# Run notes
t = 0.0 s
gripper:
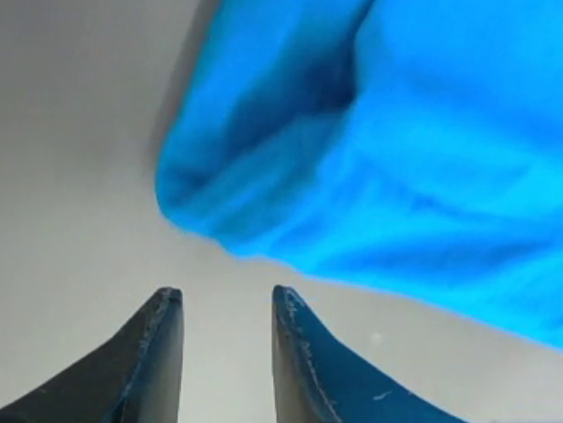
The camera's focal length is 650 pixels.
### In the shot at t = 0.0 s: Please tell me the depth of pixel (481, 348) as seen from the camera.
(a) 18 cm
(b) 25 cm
b

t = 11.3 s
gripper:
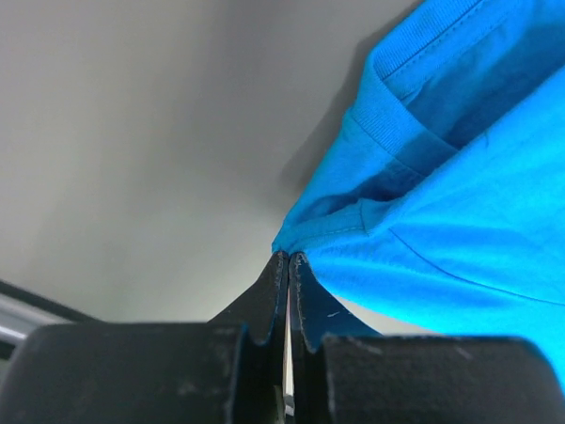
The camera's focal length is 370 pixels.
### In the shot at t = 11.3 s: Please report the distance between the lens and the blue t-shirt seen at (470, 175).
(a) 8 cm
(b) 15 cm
b

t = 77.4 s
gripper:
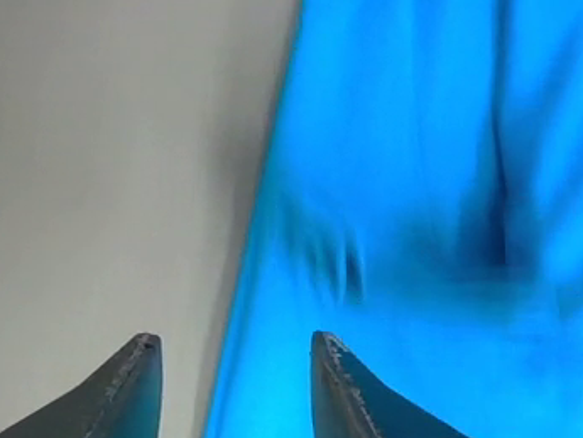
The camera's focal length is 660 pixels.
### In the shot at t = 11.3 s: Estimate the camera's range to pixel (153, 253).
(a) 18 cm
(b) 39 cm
a

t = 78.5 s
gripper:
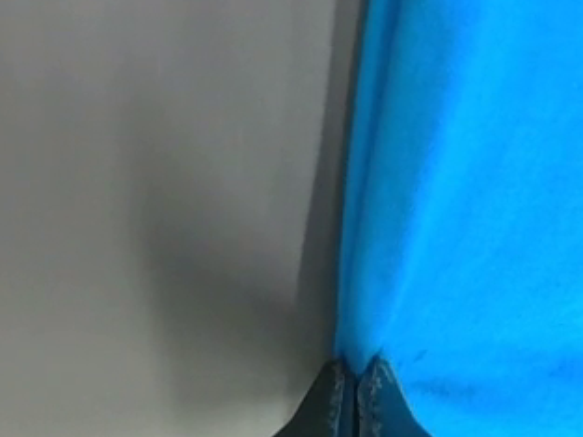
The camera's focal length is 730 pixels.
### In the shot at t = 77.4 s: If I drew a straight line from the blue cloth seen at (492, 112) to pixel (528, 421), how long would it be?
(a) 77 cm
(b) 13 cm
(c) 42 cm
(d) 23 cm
b

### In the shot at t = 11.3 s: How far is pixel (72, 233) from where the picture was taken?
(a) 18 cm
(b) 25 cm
a

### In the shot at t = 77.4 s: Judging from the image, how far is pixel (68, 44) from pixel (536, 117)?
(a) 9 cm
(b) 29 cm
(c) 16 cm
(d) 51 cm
c

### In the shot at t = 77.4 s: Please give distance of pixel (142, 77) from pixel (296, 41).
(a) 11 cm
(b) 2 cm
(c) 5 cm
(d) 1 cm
c

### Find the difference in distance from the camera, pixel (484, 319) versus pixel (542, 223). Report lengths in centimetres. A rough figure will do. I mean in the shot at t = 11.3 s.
3 cm

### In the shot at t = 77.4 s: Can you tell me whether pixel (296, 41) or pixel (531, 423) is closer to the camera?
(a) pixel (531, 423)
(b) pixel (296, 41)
b

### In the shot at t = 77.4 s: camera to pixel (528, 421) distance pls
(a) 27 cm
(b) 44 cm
a

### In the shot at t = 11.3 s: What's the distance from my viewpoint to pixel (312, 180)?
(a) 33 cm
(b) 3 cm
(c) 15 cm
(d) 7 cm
c

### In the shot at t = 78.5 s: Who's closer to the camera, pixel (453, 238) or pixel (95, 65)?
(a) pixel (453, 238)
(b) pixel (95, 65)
b

